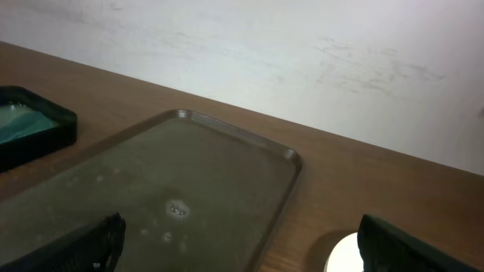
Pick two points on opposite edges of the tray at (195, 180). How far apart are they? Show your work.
Actual size: about 35.3 cm
Opposite edges: (26, 190), (293, 190)
Size in the image = 293 - 26 = 267 px
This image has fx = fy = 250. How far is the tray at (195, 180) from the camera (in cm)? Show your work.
Distance from the camera = focal length * actual size / size in the image = 250 * 35.3 / 267 = 33.1 cm
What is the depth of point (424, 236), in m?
0.347
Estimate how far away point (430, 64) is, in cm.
48.3
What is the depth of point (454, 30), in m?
0.452
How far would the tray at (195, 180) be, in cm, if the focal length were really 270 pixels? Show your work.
Distance from the camera = focal length * actual size / size in the image = 270 * 35.3 / 267 = 35.7 cm
